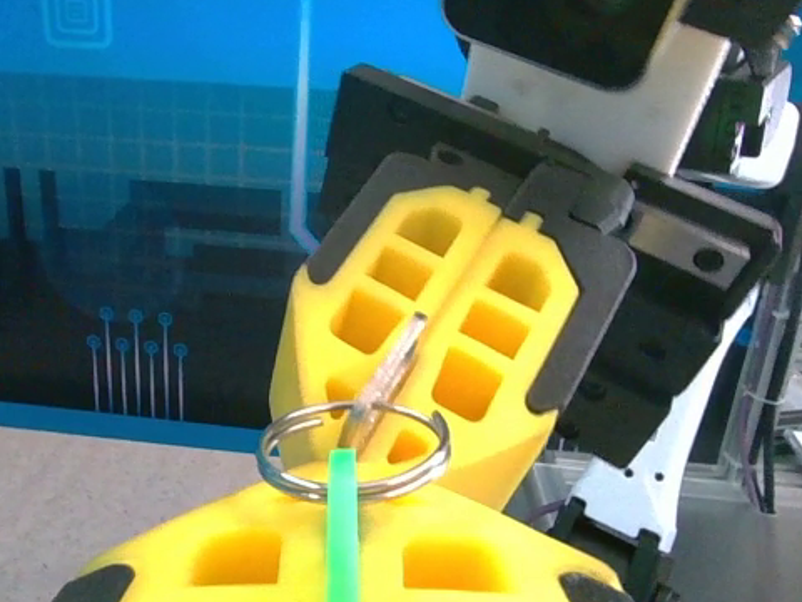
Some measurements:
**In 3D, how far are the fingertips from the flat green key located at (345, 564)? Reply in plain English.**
The gap from the gripper tips to the flat green key located at (345, 564) is around 1.2 inches.

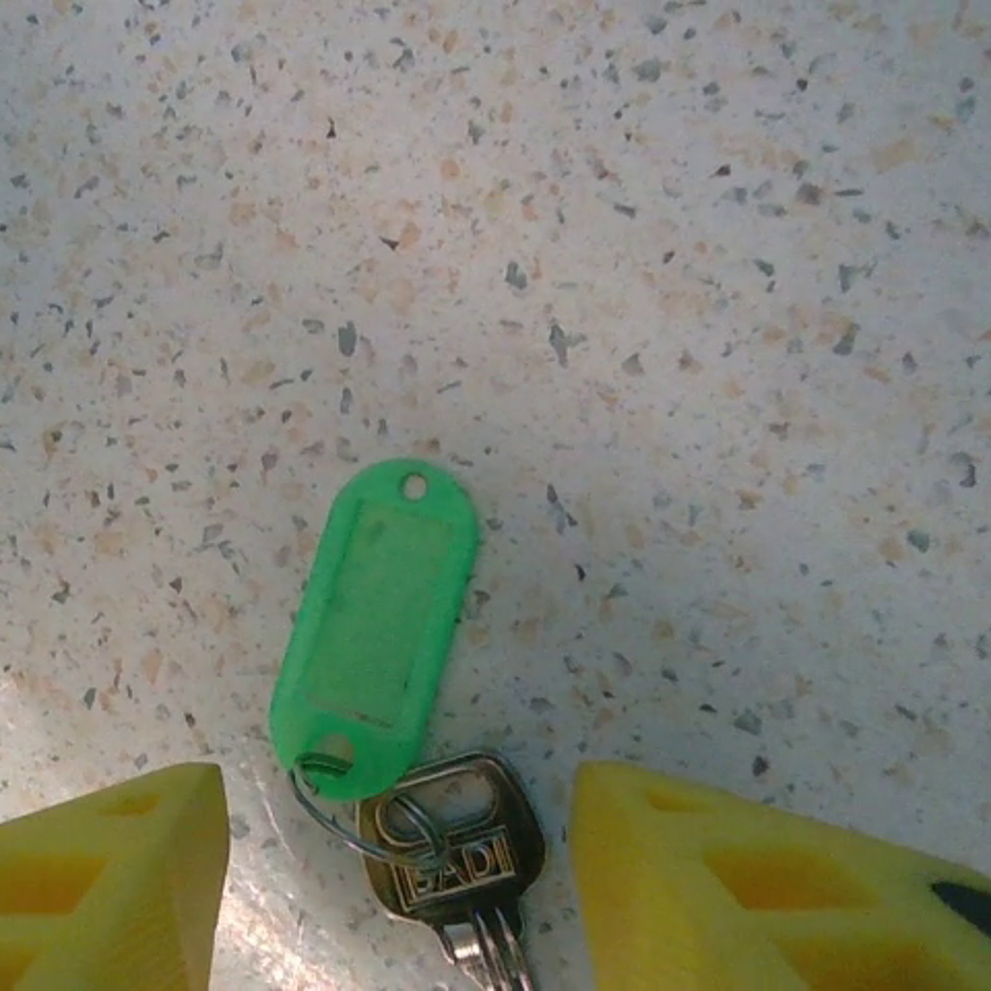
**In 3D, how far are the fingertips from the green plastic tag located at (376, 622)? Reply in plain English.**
The gap from the gripper tips to the green plastic tag located at (376, 622) is around 1.2 inches.

